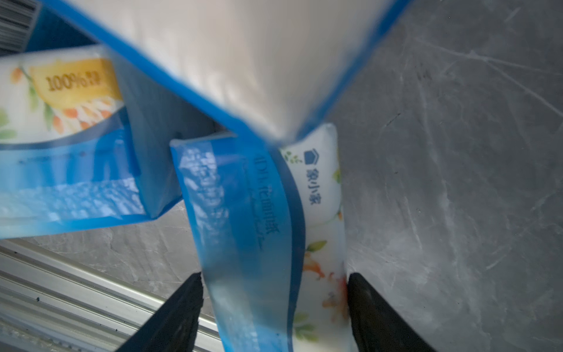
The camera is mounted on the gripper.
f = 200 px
Query: how much sideways and how much vertical for the gripper to target the blue pack at (91, 122)
Answer in inches.
Result: 2.7 in left, 2.8 in up.
Query: Along the approach axis only, how far from the fingertips to the blue pack at (91, 122)? Answer in inches.
Result: 0.3 in.
